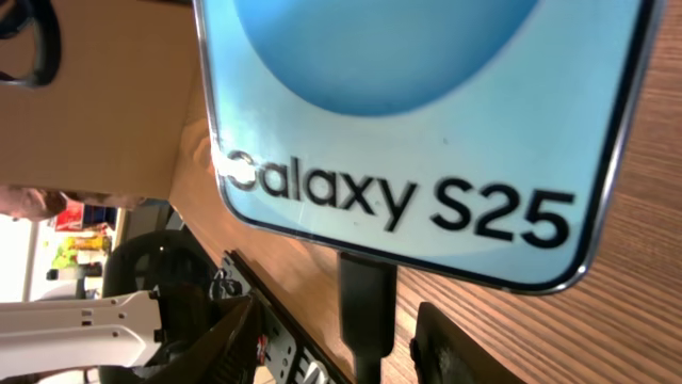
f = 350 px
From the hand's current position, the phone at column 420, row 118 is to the right.
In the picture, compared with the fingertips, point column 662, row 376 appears lower.
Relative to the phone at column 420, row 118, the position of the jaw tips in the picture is lower.
